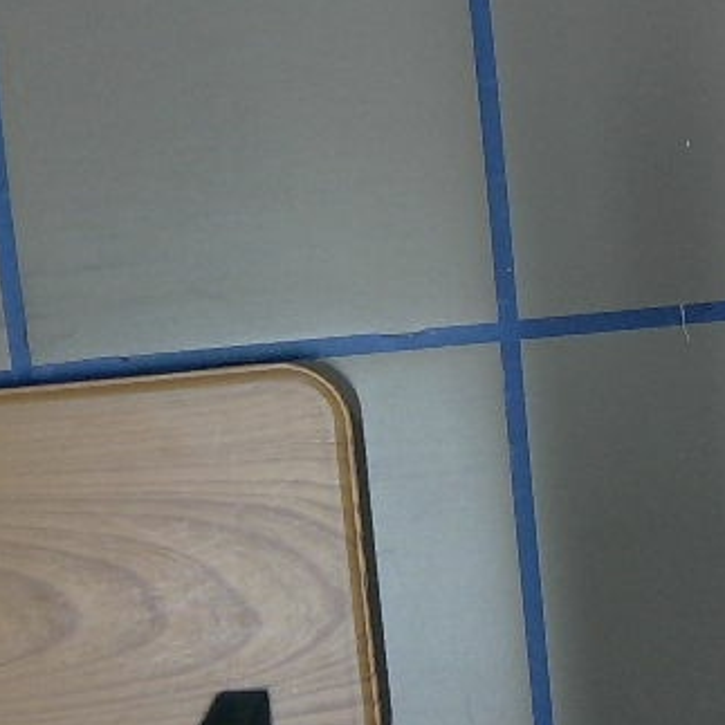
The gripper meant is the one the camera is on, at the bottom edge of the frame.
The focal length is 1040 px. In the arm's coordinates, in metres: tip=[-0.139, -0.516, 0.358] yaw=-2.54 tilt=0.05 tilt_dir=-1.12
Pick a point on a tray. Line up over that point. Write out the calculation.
Tray: at (30, 575)
Where the gripper would land: (522, 412)
Error right in the image ≈ -0.247 m
Error up in the image ≈ -0.080 m
Image right, in the arm's axes = (cos(yaw), sin(yaw)) = (cos(-2.54), sin(-2.54)) = (-0.824, -0.566)
Image up, in the arm's axes = (-sin(yaw), cos(yaw)) = (0.566, -0.824)
Move = error right × image right + error up × image up = -0.247 × (-0.824, -0.566) + (-0.080) × (0.566, -0.824) = (0.158, 0.206) m
New position = tip + move = (-0.139, -0.516) + (0.158, 0.206) = (0.019, -0.310) m
Length of the move = √(0.158² + 0.206²) = 0.260 m
Lined up to begin with (within 0.02 m)? 0.260 ≥ 0.02, so no
